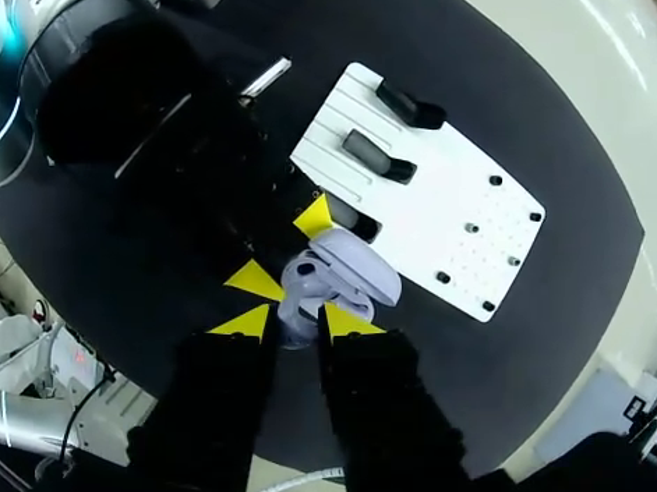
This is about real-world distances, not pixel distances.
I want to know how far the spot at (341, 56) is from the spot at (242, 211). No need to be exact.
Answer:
About 22 centimetres apart.
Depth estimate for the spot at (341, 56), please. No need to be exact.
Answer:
Estimated at 25 centimetres.
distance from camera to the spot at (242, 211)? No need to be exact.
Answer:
It's about 14 centimetres away.
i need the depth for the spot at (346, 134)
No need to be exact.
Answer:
Its depth is about 26 centimetres.
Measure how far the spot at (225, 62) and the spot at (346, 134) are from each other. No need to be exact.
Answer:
It comes to 15 centimetres.
